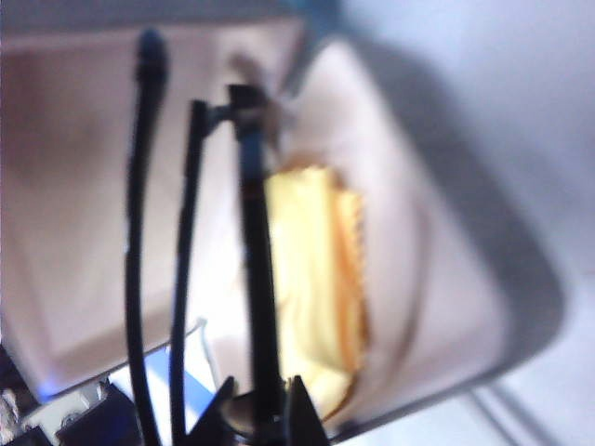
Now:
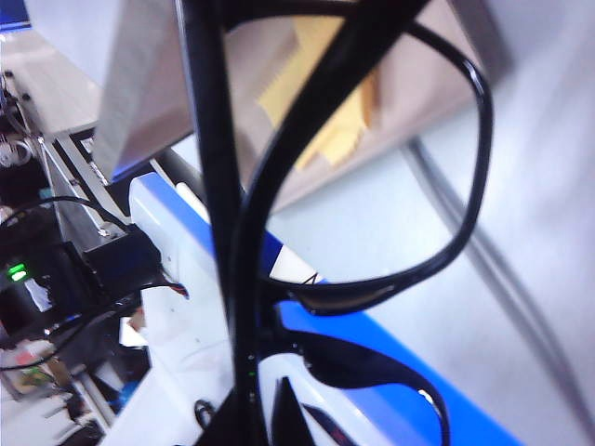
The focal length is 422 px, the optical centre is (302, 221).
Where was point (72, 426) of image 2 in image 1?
out of view
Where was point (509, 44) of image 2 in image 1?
[571, 262]
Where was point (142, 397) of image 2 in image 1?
out of view
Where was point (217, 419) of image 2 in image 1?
on the gripper
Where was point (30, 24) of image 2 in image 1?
out of view
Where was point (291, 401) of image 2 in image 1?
on the gripper
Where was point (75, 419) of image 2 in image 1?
out of view
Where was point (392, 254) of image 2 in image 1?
out of view
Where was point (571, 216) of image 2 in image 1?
out of view
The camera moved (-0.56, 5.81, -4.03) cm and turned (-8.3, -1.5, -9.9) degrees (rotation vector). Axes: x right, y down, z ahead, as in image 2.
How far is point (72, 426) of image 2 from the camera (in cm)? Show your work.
Match in image 1: out of view, so can't triangulate
Depth ≈ 302.6 cm
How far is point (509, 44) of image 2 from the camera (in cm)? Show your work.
Match in image 1: (571, 262)
Lens distortion: small
Without the rotation = (571, 262) rotated by (8.3, 1.5, 9.9) degrees = (578, 248)
Parallax in y = 248 - 44 = 204 px
Pixels from centre = 248 - 221 = 27 px
Depth = (focal length * move down - pixels from centre * move ahead) / parallax = (422 * 5.81 - 27 * (-4.03)) / 204 = (2451.82 - (-108.81)) / 204 = 2560.63 / 204 = 12.6 cm
